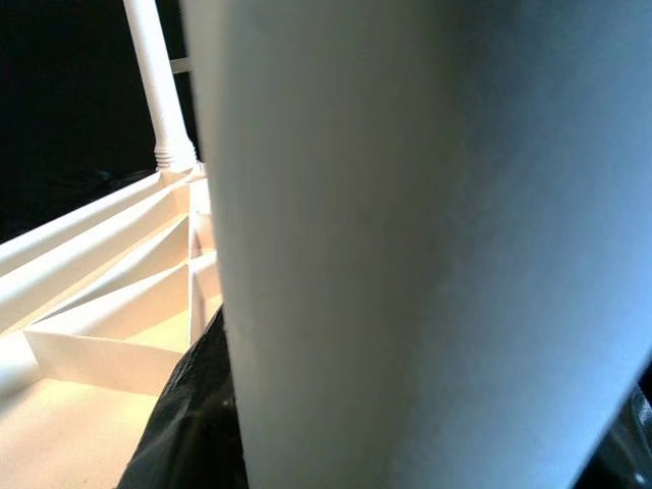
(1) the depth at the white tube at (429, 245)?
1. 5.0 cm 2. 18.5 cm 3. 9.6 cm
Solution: 1. 5.0 cm
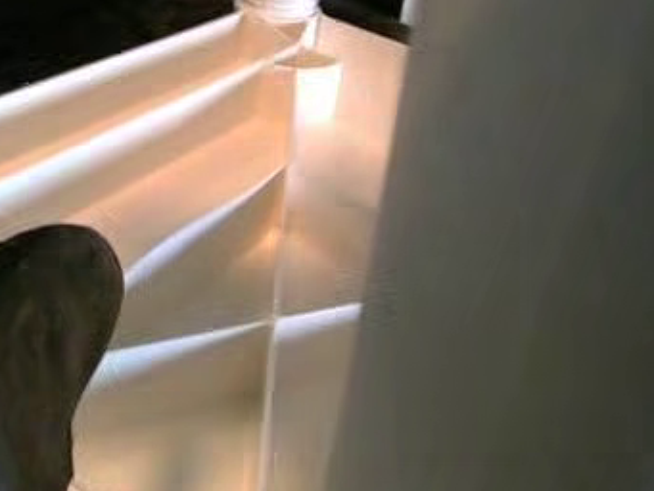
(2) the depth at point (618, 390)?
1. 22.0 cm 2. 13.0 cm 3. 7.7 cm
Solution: 3. 7.7 cm
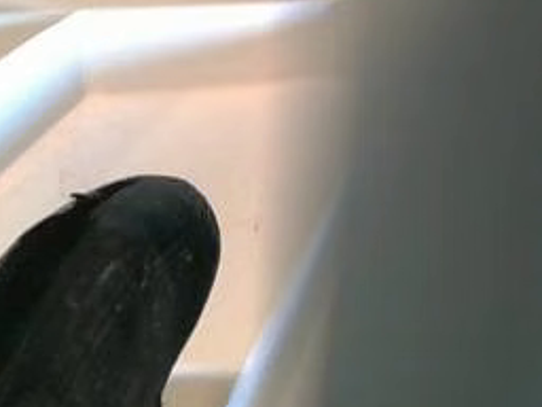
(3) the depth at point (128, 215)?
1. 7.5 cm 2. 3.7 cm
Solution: 1. 7.5 cm
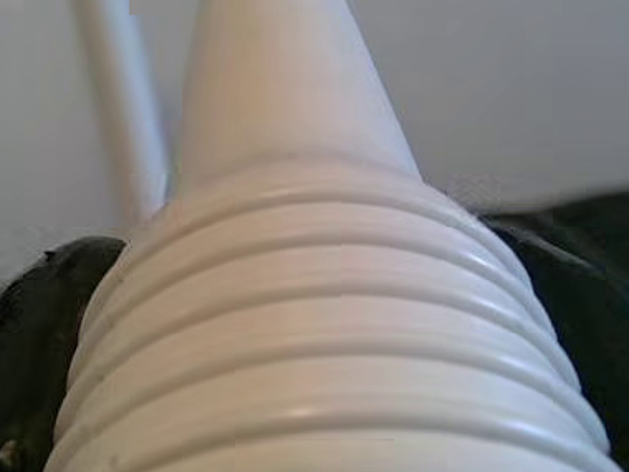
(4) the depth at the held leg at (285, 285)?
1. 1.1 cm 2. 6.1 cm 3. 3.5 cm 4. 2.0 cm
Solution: 2. 6.1 cm
